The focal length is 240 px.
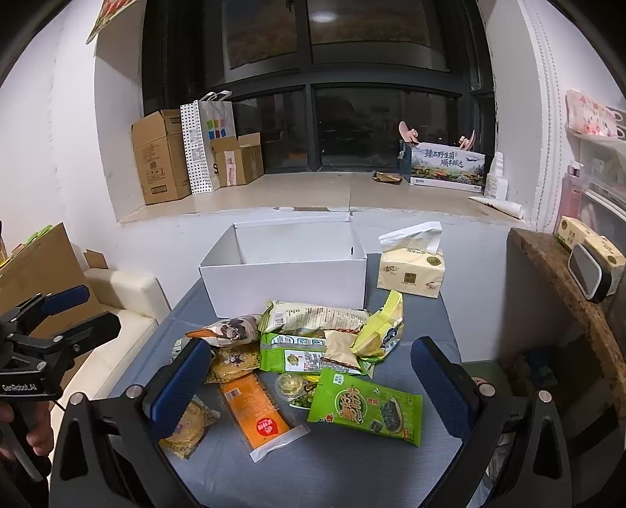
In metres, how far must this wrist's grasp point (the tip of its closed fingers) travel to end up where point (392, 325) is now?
0.191

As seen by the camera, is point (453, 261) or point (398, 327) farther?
point (453, 261)

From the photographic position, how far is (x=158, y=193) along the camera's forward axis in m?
0.843

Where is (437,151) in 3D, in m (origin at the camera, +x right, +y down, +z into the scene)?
(0.450, -0.414, 0.675)

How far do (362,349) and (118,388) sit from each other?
0.417 meters

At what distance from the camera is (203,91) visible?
91.4cm

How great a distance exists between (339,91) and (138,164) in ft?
3.053

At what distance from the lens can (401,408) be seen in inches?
9.69

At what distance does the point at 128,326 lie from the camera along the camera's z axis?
2.506 feet

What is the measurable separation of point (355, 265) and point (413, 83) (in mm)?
925

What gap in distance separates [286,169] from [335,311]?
35.51 inches

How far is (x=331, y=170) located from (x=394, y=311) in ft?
2.895

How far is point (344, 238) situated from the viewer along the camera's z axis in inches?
22.21

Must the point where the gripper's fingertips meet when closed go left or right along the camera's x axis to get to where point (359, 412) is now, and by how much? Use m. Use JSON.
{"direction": "right", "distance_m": 0.057}

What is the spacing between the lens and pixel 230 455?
0.221m

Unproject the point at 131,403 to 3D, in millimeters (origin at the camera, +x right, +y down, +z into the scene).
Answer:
(-60, 46, 56)

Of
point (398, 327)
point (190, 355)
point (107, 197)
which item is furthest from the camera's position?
point (107, 197)

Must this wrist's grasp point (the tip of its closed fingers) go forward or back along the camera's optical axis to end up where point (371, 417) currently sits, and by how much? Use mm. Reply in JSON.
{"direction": "forward", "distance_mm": 103}

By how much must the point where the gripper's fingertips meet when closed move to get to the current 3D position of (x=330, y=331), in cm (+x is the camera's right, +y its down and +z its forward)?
(3.2, 5.4, 21.6)

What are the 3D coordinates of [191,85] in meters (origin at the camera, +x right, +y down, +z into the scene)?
(-0.632, -0.999, 0.894)

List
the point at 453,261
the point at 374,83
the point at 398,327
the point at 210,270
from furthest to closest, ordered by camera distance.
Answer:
the point at 374,83 → the point at 453,261 → the point at 210,270 → the point at 398,327

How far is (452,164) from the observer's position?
68.5 cm

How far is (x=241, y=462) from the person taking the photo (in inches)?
8.44

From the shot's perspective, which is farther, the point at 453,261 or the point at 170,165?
the point at 170,165

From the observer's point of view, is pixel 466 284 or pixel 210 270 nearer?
pixel 210 270

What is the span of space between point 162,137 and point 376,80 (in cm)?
89.4

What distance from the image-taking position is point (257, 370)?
0.337 meters
